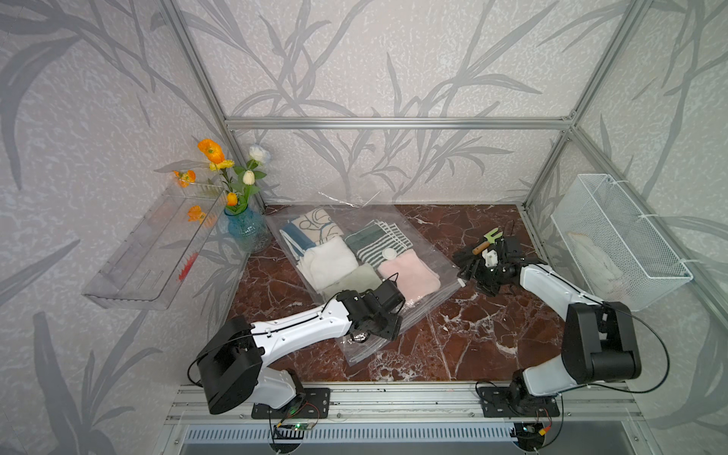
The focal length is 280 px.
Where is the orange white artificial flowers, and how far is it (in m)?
(245, 177), 0.902 m
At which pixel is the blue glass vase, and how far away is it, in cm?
(248, 231), 99.1 cm
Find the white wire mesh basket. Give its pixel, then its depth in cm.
(641, 268), 59.6 cm
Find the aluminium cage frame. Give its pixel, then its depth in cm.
(565, 121), 95.2 cm
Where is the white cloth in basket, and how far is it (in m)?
(606, 278), 0.746 m
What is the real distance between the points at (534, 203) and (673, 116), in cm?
59.9
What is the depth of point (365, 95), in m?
0.917
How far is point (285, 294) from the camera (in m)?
0.961
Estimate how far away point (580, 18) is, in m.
0.755
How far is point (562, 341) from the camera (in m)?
0.493
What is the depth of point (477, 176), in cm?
118.0
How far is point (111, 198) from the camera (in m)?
0.591
